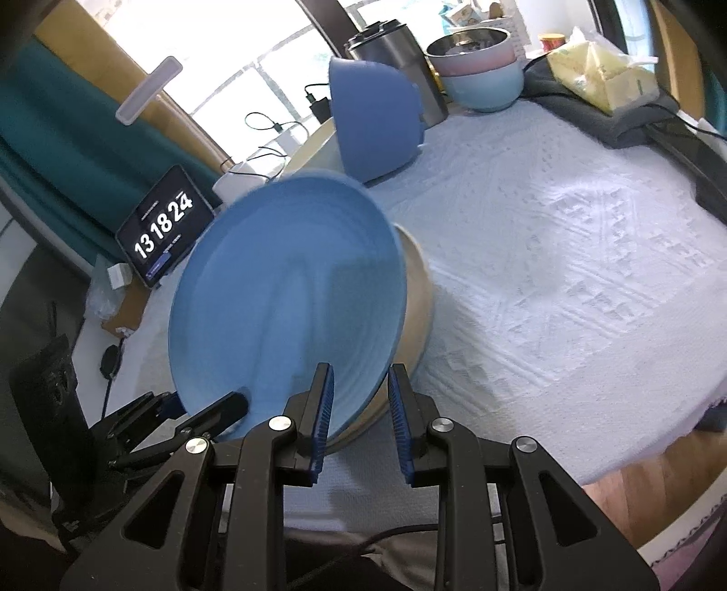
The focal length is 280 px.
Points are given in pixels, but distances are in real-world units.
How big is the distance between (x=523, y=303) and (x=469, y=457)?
0.122 metres

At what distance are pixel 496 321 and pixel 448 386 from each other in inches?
1.93

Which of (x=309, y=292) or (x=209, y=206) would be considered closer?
(x=309, y=292)

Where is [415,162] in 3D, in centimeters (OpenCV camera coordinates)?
(6.4, -15.4, 29.1)

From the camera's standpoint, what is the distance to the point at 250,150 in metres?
1.807

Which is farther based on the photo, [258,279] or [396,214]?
[396,214]

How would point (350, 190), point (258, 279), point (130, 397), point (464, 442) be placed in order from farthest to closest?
point (130, 397) → point (258, 279) → point (350, 190) → point (464, 442)

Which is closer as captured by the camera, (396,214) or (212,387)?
(212,387)

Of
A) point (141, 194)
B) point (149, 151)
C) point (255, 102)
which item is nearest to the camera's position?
point (149, 151)

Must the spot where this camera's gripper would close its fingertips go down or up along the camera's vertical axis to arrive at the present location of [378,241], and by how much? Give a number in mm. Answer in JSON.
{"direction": "up", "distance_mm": 64}

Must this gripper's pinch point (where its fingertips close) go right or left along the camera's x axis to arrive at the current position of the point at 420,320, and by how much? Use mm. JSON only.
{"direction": "right", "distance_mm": 30}

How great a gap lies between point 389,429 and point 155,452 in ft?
0.460

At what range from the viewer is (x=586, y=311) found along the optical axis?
12.4 cm

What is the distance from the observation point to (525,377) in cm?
13.0

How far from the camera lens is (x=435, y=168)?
0.880 ft

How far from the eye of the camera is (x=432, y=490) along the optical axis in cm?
12.1

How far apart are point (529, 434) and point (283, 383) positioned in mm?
139

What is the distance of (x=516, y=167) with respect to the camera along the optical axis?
20.9 cm

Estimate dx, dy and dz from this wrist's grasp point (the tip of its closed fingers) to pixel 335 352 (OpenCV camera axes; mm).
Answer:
(-14, -8, 11)

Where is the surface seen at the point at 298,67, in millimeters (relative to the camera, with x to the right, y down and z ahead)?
(-414, -1549, 1386)

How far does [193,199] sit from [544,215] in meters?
0.596

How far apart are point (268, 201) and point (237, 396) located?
13.2cm

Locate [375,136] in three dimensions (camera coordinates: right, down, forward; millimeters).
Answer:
(14, -145, 223)

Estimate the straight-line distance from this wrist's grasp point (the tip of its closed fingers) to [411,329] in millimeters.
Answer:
33

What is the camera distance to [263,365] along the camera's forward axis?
159 millimetres

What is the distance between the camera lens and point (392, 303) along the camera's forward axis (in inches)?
4.87

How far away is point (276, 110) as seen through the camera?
5.283 feet
